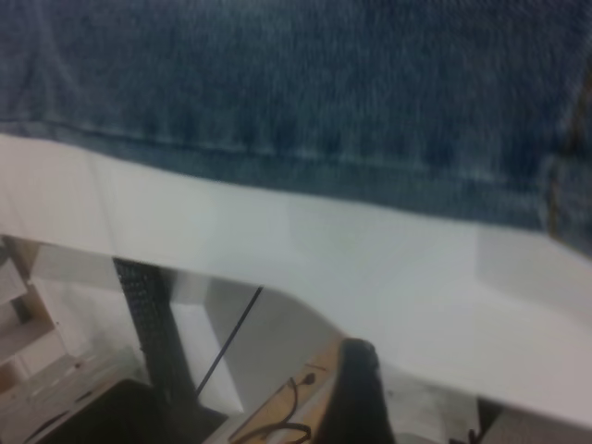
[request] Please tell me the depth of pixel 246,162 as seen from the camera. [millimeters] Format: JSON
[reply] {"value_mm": 202}
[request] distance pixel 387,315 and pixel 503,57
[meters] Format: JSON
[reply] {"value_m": 0.098}
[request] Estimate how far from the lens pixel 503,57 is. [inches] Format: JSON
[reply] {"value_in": 5.4}
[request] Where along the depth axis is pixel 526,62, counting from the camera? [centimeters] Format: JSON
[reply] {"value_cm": 13.5}
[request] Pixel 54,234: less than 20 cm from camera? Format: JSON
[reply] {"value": false}
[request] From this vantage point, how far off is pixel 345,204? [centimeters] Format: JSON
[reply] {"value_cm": 19.1}
